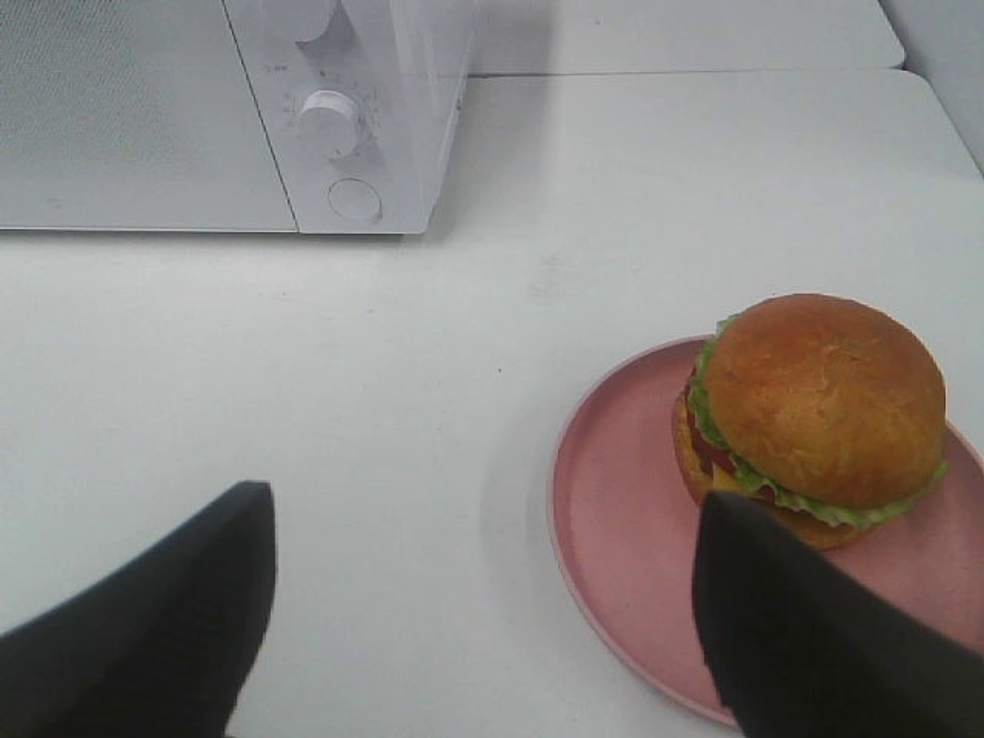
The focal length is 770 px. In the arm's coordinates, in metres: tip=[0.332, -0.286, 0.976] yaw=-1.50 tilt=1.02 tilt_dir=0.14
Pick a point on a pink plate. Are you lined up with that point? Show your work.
Pink plate: at (617, 525)
Going straight down, the gripper lands: below the picture
Error right in the picture ≈ 0.041 m
Error up in the picture ≈ 0.111 m
Picture right, in the arm's axes = (cos(yaw), sin(yaw)) = (cos(-1.50), sin(-1.50)) = (0.071, -0.997)
Picture up, in the arm's axes = (-sin(yaw), cos(yaw)) = (0.997, 0.071)
Move = error right × picture right + error up × picture up = 0.041 × (0.071, -0.997) + 0.111 × (0.997, 0.071) = (0.114, -0.033) m
New position = tip + move = (0.332, -0.286) + (0.114, -0.033) = (0.446, -0.319) m
Length of the move = √(0.114² + (-0.033)²) = 0.119 m
Lined up (within 0.02 m)? 0.119 ≥ 0.02, so no
